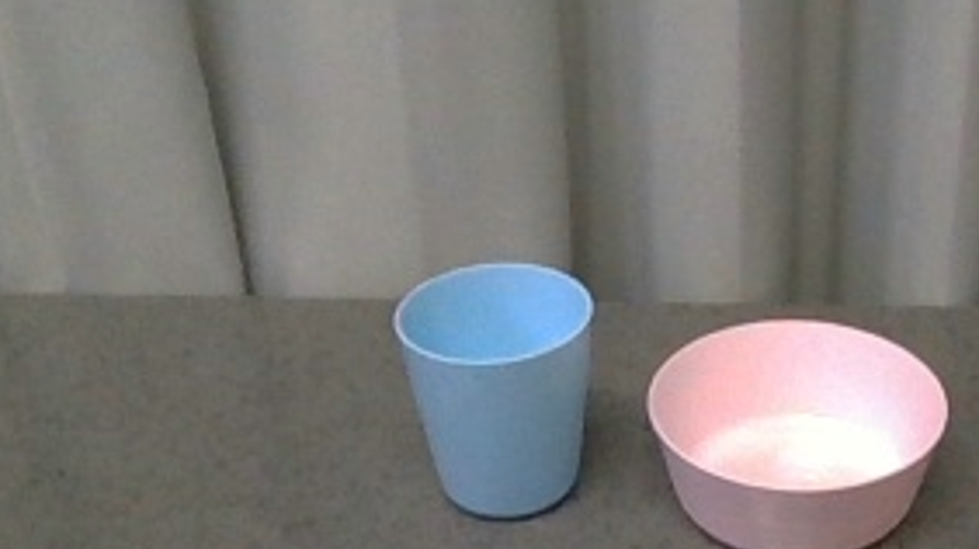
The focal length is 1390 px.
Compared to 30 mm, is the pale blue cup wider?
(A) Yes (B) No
A
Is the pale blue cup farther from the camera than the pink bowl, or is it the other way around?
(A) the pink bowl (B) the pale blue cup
A
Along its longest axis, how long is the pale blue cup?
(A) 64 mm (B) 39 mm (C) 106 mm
C
